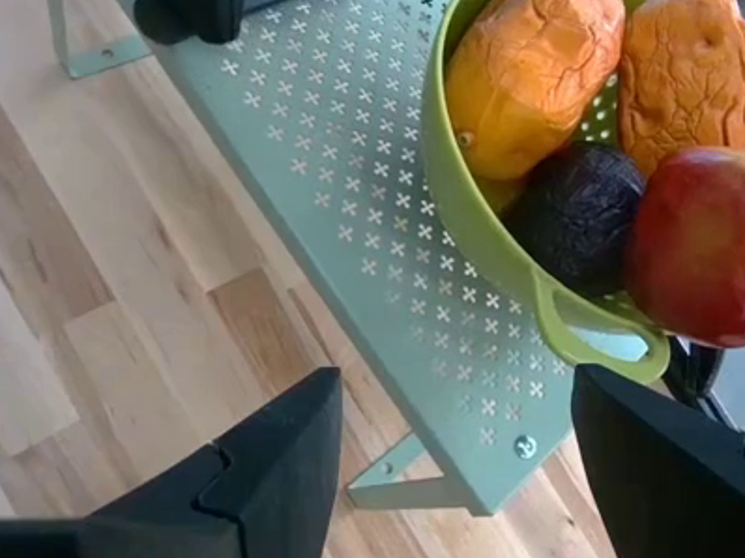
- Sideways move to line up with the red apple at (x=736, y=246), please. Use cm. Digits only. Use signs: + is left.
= -7.9
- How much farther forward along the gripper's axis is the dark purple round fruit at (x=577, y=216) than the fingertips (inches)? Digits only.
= 4.2
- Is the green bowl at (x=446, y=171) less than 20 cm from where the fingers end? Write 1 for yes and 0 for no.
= 1
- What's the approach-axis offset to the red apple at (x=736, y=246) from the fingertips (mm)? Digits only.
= 63
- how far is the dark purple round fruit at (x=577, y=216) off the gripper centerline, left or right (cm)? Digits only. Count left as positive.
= -4.6
